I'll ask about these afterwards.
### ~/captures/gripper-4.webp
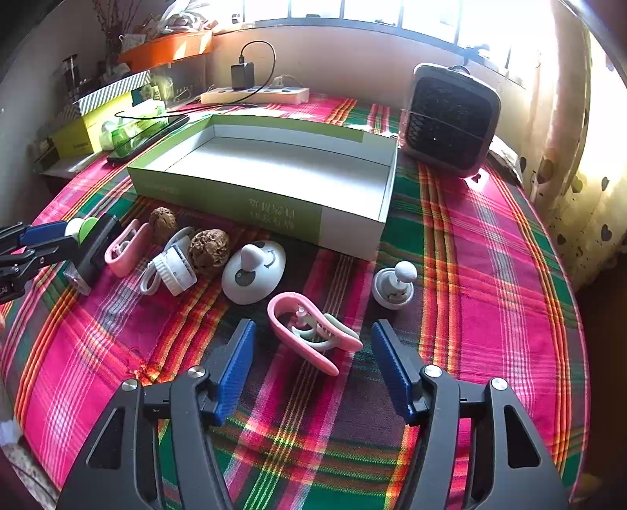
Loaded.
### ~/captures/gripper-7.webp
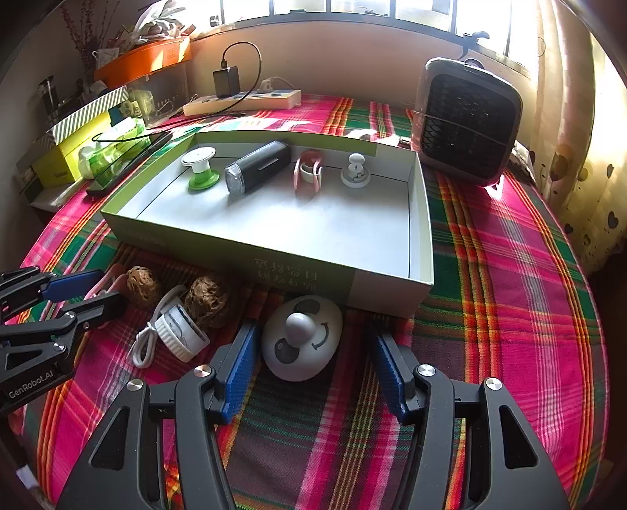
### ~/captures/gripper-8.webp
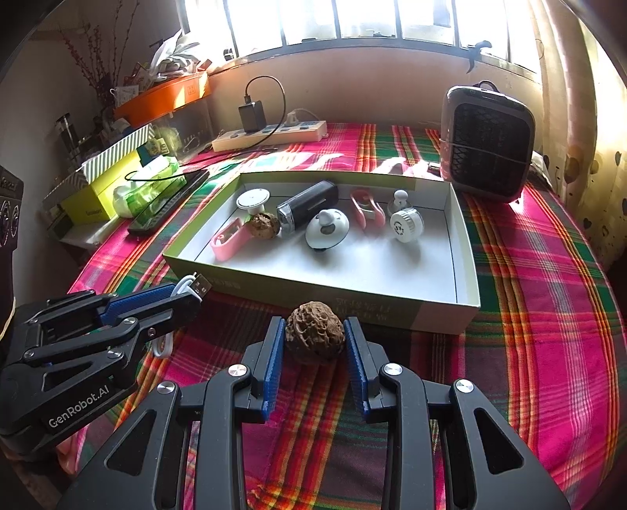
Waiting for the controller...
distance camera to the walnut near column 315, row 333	10.1 centimeters.
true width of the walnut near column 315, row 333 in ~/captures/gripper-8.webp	2.8 centimeters.
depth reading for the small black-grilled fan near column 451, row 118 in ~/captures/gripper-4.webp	20.0 centimeters.
